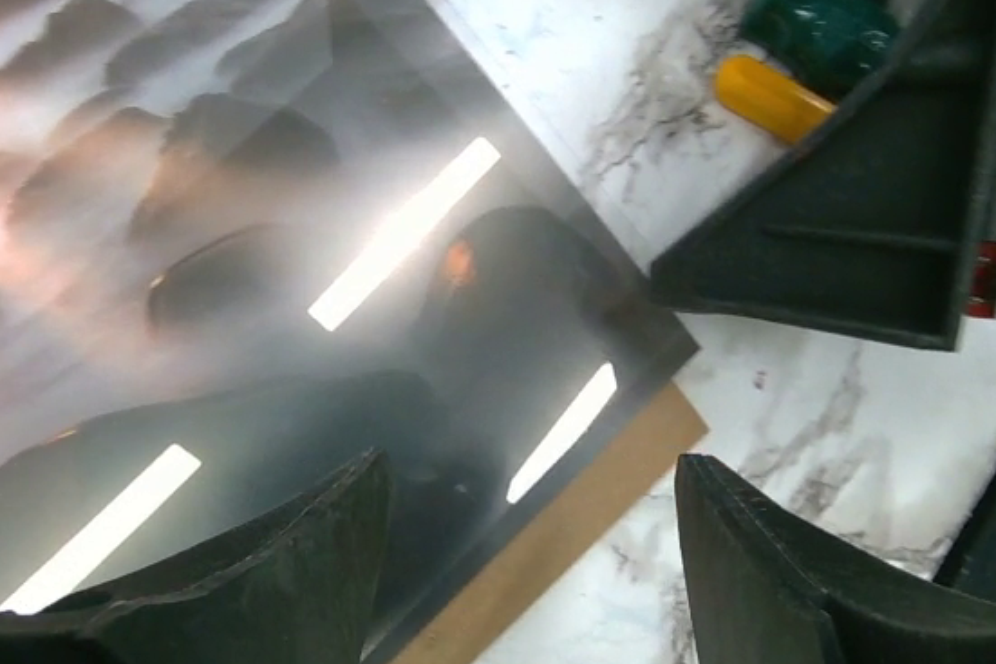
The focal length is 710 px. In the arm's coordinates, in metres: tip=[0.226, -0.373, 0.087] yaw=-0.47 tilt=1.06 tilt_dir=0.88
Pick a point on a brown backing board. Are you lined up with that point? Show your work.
Brown backing board: at (581, 505)
Spot straight below the gripper: (466, 479)
Offset right in the picture ≈ 0.037 m
Offset up in the picture ≈ -0.008 m
Picture right, in the arm's axes = (cos(yaw), sin(yaw)) = (cos(-0.47), sin(-0.47)) = (0.892, -0.453)
Picture up, in the arm's axes = (-sin(yaw), cos(yaw)) = (0.453, 0.892)
Move = offset right × picture right + offset up × picture up = 0.037 × (0.892, -0.453) + (-0.008) × (0.453, 0.892) = (0.029, -0.024) m
Target = tip + move = (0.226, -0.373) + (0.029, -0.024) = (0.255, -0.397) m
Distance to move = √(0.029² + (-0.024)²) = 0.038 m
Lined up (within 0.02 m)? 0.038 ≥ 0.02, so no
